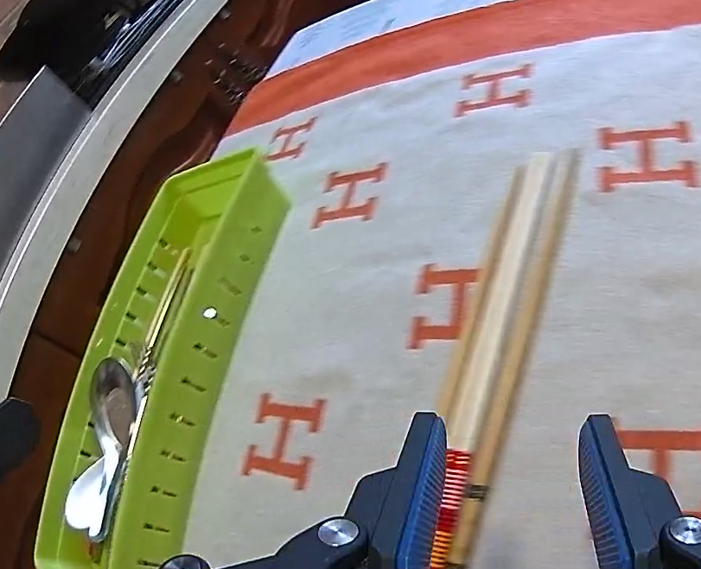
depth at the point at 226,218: 309 mm
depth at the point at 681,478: 143 mm
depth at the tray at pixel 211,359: 301 mm
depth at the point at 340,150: 360 mm
